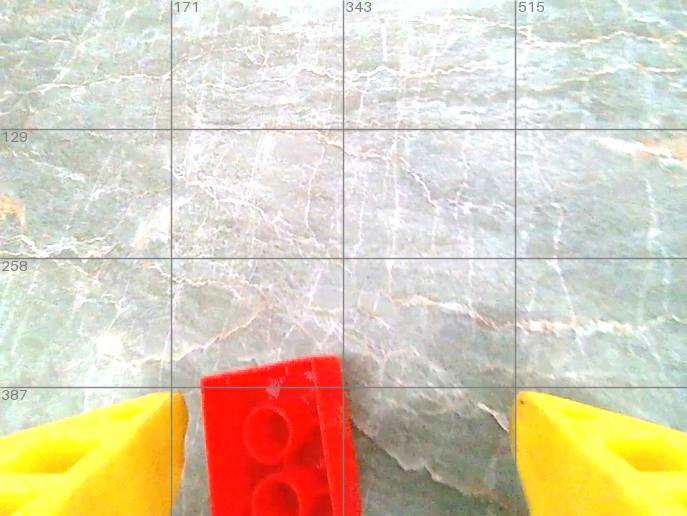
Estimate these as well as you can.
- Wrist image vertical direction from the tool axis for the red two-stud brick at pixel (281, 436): Down.
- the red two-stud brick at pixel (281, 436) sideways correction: Left: 0.7 inches.
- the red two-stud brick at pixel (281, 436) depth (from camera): 4.0 inches.
